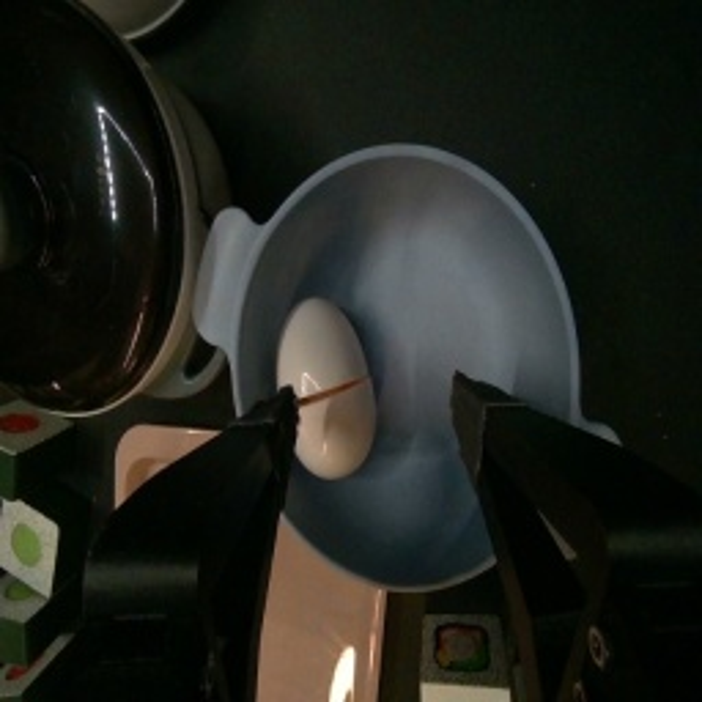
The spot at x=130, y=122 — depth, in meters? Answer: 0.139 meters
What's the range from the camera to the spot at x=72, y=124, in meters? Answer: 0.138 meters
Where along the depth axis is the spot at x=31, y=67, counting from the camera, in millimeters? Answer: 137 millimeters
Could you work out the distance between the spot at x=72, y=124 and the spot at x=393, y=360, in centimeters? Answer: 14.3 centimeters
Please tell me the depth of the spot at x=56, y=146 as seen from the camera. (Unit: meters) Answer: 0.139 meters
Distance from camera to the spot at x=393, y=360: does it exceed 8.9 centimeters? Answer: Yes
